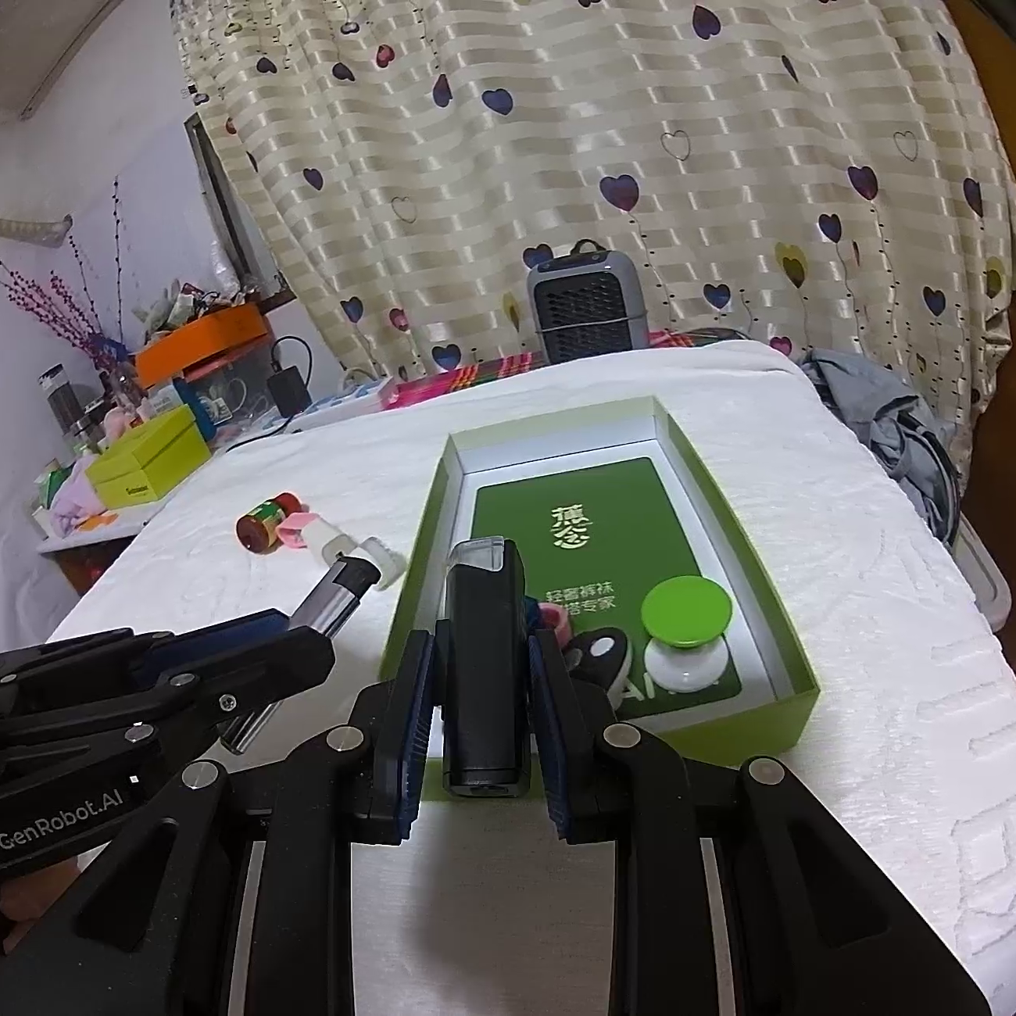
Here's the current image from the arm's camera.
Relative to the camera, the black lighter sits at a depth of 10.5cm.
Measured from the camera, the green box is 16.6cm away.
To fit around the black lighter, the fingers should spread 1.9cm.
